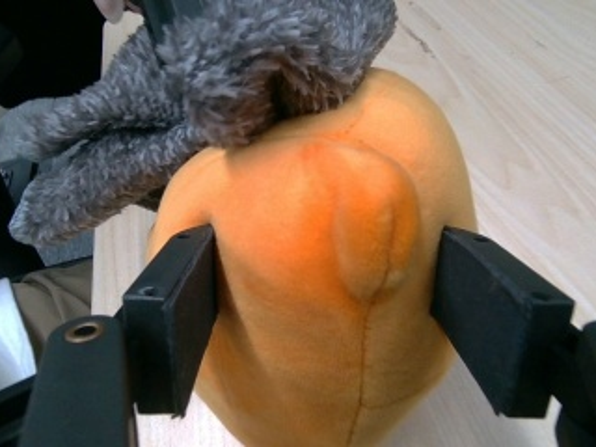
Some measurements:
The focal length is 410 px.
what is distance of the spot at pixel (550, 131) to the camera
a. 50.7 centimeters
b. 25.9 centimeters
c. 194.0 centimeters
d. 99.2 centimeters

b

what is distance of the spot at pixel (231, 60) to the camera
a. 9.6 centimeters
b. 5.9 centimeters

a

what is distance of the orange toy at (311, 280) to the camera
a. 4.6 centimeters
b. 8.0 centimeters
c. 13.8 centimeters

b

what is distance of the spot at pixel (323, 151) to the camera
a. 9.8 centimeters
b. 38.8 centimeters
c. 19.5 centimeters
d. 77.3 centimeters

a

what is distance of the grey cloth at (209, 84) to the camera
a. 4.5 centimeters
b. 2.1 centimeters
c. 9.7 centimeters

c

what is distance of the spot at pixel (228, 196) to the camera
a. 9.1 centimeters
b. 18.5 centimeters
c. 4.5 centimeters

a

